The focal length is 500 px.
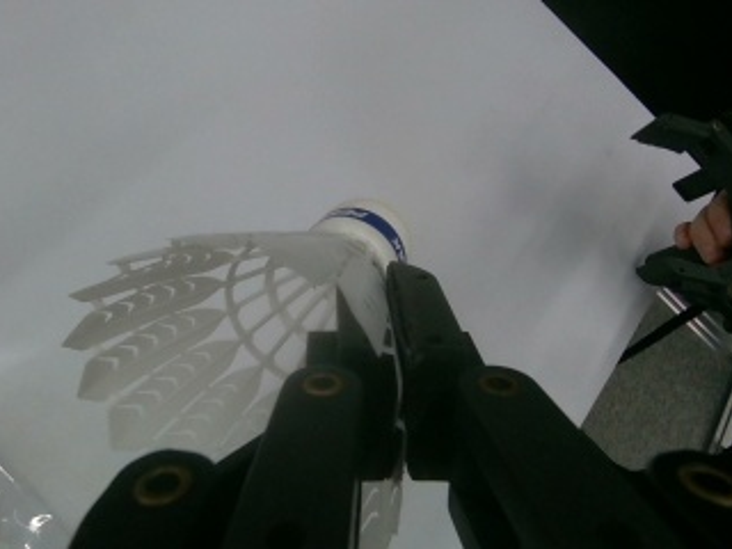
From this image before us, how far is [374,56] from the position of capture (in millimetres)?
400

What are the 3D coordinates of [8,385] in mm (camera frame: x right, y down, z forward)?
(-190, 59, 250)

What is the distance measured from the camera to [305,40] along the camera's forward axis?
379mm

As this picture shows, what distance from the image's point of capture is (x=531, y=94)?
0.450 meters

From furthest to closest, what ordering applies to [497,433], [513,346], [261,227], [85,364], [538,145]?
[538,145] > [513,346] > [261,227] > [85,364] > [497,433]

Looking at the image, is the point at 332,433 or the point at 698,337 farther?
the point at 698,337

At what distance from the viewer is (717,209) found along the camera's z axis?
1.144ft

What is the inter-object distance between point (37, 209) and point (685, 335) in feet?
4.991

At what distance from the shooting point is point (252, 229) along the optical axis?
1.059ft

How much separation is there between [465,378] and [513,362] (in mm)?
314

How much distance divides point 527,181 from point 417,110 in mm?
109

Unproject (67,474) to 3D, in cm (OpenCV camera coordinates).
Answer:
(-15.8, 10.6, 25.1)

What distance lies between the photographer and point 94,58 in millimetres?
313

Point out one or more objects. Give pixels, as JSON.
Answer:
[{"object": "white plastic shuttlecock", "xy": [227, 309]}]

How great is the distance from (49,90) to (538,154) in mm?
372

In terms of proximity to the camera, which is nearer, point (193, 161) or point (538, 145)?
point (193, 161)

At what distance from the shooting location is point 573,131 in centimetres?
45.6

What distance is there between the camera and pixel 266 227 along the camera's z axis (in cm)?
32.7
